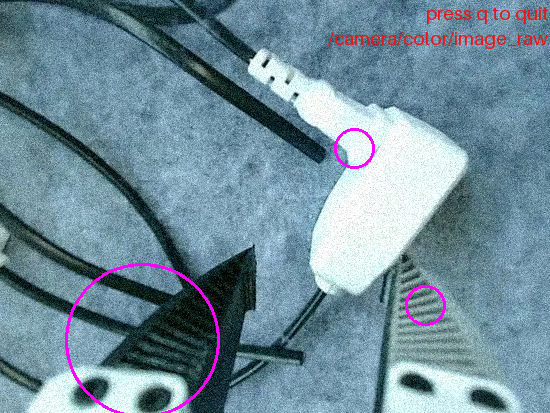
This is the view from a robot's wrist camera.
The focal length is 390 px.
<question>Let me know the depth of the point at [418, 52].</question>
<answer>Approx. 4.3 in</answer>
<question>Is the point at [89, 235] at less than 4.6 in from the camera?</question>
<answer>No</answer>
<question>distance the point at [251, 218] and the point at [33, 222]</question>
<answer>Approx. 3.5 in</answer>
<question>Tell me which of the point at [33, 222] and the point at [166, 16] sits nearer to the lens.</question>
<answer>The point at [166, 16]</answer>
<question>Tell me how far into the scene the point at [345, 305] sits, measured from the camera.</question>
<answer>Approx. 5.4 in</answer>
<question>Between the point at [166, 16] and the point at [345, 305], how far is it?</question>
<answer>Approx. 4.4 in</answer>
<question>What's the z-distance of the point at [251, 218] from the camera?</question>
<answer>Approx. 5.3 in</answer>
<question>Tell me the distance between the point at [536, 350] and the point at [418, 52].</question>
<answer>Approx. 4.1 in</answer>
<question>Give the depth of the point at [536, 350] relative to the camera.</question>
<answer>Approx. 5.1 in</answer>
